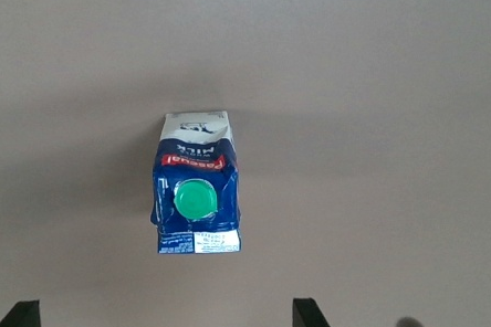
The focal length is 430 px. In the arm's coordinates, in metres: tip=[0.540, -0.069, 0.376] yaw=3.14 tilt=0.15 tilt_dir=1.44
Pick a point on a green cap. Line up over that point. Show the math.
Green cap: at (196, 196)
Spot straight below the gripper: (184, 151)
Error right in the picture ≈ 0.010 m
Error up in the picture ≈ -0.022 m
Picture right, in the arm's axes = (cos(yaw), sin(yaw)) = (cos(3.14), sin(3.14)) = (-1.000, 0.002)
Picture up, in the arm's axes = (-sin(yaw), cos(yaw)) = (-0.002, -1.000)
Move = error right * picture right + error up * picture up = 0.010 * (-1.000, 0.002) + (-0.022) * (-0.002, -1.000) = (-0.010, 0.022) m
Goal = tip + move = (0.540, -0.069) + (-0.010, 0.022) = (0.530, -0.047) m
Distance to move = sqrt((-0.010)^2 + 0.022^2) = 0.024 m
Lined up already (within 0.02 m)? 0.024 >= 0.02, so no
